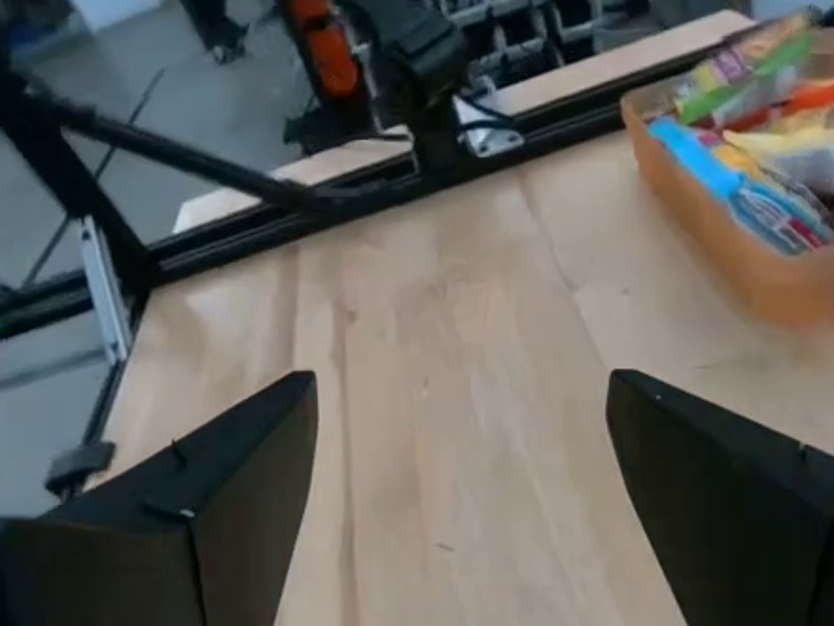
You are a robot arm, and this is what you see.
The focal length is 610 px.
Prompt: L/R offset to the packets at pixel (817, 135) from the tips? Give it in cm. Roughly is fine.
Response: 26 cm to the right

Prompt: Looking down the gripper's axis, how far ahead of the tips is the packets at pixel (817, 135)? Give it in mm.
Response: ~303 mm

